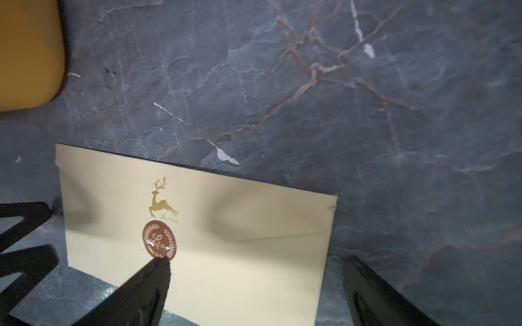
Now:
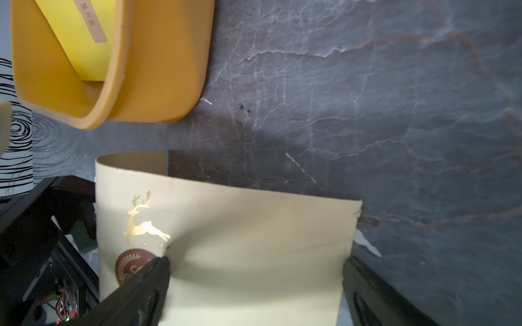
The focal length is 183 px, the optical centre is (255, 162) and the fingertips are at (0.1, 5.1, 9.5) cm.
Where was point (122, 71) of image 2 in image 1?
out of view
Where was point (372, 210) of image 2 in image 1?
[224, 128]
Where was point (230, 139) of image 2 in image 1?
[106, 106]
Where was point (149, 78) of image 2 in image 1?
out of view
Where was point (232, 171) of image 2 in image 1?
[115, 138]
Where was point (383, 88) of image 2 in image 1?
[205, 22]
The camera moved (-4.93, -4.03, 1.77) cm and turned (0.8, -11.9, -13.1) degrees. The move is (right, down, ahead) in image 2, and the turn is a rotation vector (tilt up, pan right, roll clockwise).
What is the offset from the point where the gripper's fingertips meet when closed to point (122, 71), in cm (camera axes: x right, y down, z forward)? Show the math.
Same point in image 1: out of view, so can't triangulate
Depth by eye ~ 8.7 cm
Right of the camera ~ -6.4 cm
Down from the camera ~ -4.0 cm
Offset = (right, down, depth) - fingertips = (-6.4, -4.0, 8.7) - (0.1, 5.1, 9.5) = (-6.5, -9.1, -0.8) cm
Is that point where the fingertips would close? no
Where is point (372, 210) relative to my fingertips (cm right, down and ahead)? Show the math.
Same point in image 1: (224, 128)
Lens distortion: small
Without the rotation = (224, 128) rotated by (-0.8, 11.9, 13.1) degrees = (270, 129)
Parallax in x = 270 - 372 = -102 px
Pixels from centre = 270 - 255 = 15 px
Depth = (focal length * move right - pixels from centre * move ahead) / parallax = (183 * (-4.93) - 15 * 1.77) / (-102) = (-902.19 - 26.55) / (-102) = -928.74 / (-102) = 9.1 cm
Right of the camera ~ 5.8 cm
Down from the camera ~ 2.2 cm
Offset = (right, down, depth) - fingertips = (5.8, 2.2, 9.1) - (0.1, 5.1, 9.5) = (5.7, -2.9, -0.4) cm
Is that point where the fingertips would close? no
